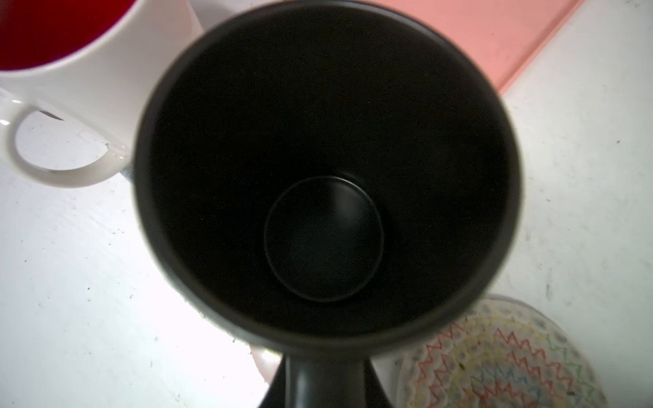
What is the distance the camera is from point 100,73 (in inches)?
3.40

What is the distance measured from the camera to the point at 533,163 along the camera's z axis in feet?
0.505

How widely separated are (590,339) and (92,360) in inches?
11.37

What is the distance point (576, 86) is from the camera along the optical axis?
0.544ft

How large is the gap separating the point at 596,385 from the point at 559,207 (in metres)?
0.090

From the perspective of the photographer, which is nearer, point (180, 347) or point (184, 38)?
point (184, 38)

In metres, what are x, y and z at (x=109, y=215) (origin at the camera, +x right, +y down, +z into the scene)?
(-0.151, 0.010, 0.160)

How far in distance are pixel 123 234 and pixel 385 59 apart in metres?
0.189

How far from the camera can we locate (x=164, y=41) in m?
0.097

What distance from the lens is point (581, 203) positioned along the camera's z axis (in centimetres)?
14.6

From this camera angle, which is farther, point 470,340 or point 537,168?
point 537,168

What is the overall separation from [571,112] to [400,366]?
19.9 cm

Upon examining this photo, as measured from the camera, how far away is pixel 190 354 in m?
0.136

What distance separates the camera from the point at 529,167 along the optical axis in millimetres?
153

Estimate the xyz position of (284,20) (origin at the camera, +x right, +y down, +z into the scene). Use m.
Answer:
(-0.012, -0.047, 0.064)

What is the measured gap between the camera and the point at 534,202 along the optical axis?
0.484 ft

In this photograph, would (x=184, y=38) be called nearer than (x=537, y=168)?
Yes

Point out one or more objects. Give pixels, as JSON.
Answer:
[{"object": "rope coaster", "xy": [495, 360]}]
